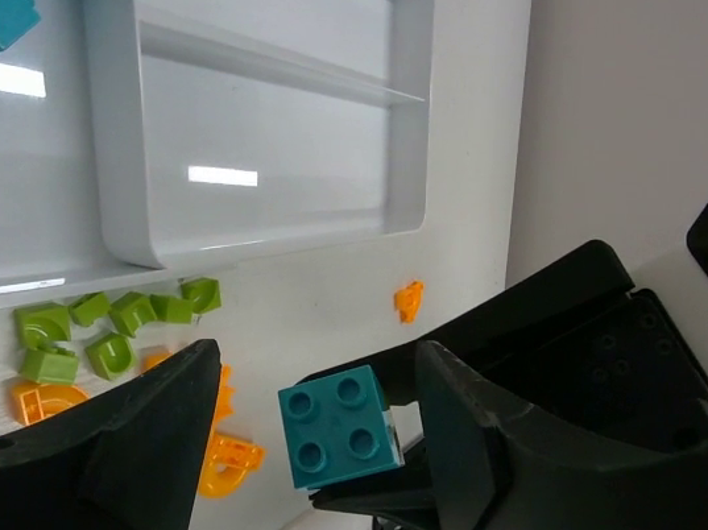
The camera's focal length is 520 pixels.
### Please say which is closer to the gripper's fingertips: the square teal lego @ <336, 418> or the lime green lego @ <111, 353>.
Options: the square teal lego | the lime green lego
the square teal lego

### The top lime green brick @ <202, 290> stays put while the square teal lego @ <336, 418> is moved to it. Is that move closer to the camera or farther from the camera?
Options: farther | closer
farther

### To place the top lime green brick @ <202, 290> at the square teal lego @ <336, 418>, which direction across the image would it travel, left or right?
Options: left | right
right

### Which vertical direction in the image is the top lime green brick @ <202, 290> from the square teal lego @ <336, 418>? Answer up or down.
Options: up | down
up

